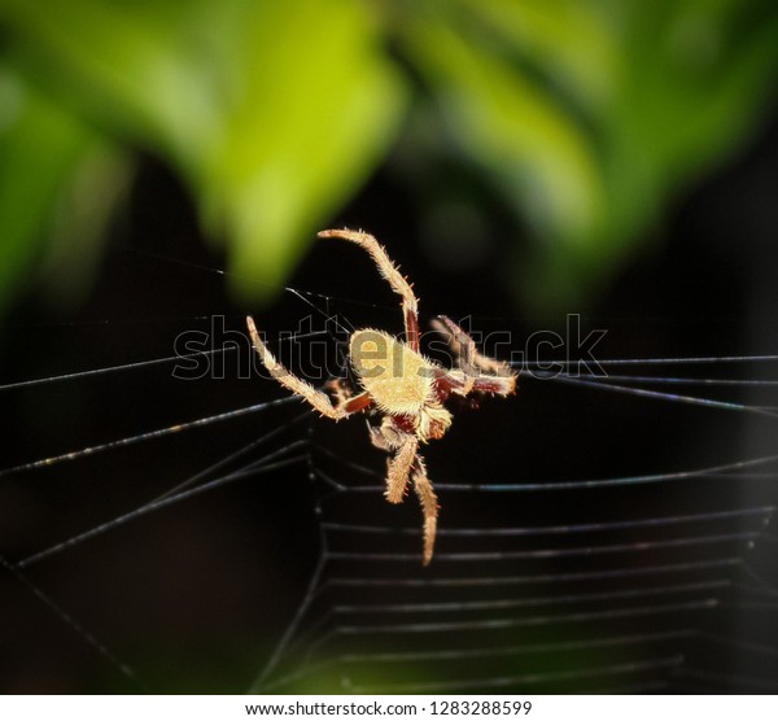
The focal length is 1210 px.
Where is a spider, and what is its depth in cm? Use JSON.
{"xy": [400, 385], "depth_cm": 18.2}
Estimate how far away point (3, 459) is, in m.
0.201
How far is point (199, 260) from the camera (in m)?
0.194
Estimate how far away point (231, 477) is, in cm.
21.6
